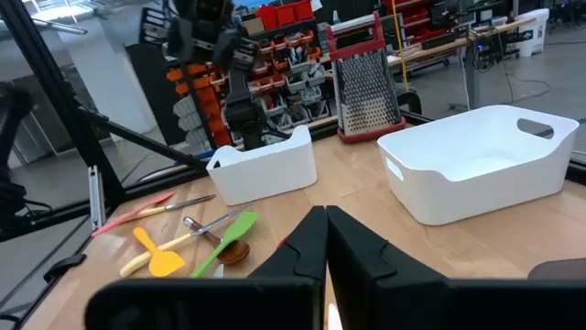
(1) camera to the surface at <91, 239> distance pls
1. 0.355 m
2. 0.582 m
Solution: 2. 0.582 m
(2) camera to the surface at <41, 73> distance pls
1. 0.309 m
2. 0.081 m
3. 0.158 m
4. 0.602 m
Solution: 4. 0.602 m
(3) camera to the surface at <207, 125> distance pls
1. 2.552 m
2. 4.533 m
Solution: 1. 2.552 m
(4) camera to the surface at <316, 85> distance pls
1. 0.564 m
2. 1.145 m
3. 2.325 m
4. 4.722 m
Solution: 3. 2.325 m
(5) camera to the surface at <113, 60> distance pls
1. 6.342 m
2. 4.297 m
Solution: 2. 4.297 m
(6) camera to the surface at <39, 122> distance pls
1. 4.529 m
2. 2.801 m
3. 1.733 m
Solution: 1. 4.529 m
